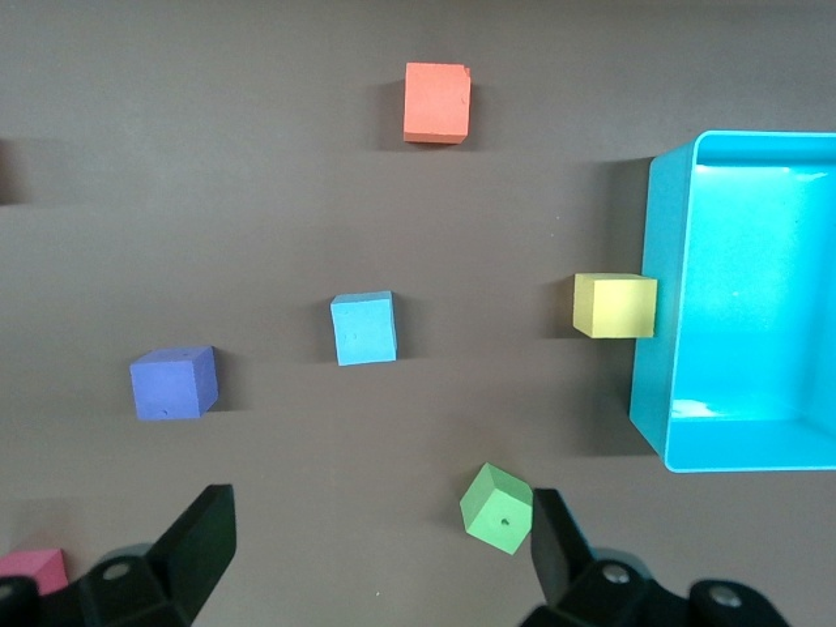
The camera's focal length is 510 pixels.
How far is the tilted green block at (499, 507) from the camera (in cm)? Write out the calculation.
Physical size ≈ 7.7 cm
Edge pixels: (482, 540), (515, 478)
Size in the image = √((515 − 482)² + (540 − 478)²) = 70 px
Distance from the camera = focal length × physical size ÷ size in the image = 510 × 7.7 ÷ 70 = 56.1 cm
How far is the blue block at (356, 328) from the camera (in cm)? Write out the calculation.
Physical size ≈ 6.0 cm
Edge pixels: (333, 331), (395, 325)
Size in the image = √((395 − 333)² + (331 − 325)²) = 62 px
Distance from the camera = focal length × physical size ÷ size in the image = 510 × 6.0 ÷ 62 = 49.4 cm
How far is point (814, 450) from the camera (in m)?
0.519
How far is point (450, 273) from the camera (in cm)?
54.6
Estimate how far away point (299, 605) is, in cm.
61.2
